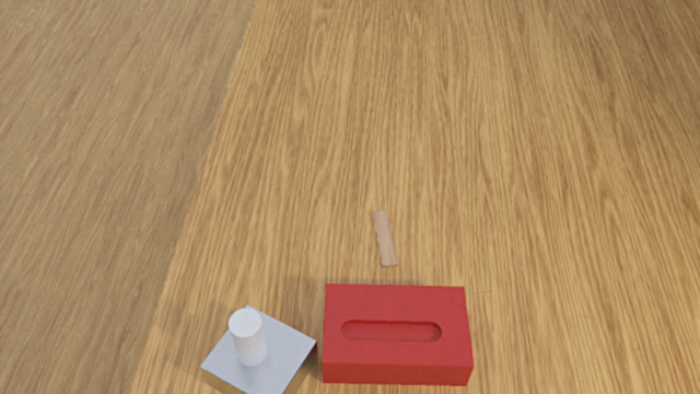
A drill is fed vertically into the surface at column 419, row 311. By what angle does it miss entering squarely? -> Approx. 0°.
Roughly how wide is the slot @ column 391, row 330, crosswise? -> Approx. 0.7 inches.
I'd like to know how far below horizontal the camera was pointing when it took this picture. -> Approx. 49°.
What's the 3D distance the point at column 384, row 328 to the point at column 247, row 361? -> Approx. 4.1 inches.
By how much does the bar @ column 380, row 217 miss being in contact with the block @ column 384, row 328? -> Approx. 1.5 inches.
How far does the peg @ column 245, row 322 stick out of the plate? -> Approx. 1.7 inches.
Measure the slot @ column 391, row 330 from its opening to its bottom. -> Approx. 0.2 inches.
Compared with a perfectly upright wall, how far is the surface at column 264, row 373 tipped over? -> Approx. 90°.
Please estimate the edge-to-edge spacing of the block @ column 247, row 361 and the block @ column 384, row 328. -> Approx. 0.2 inches.
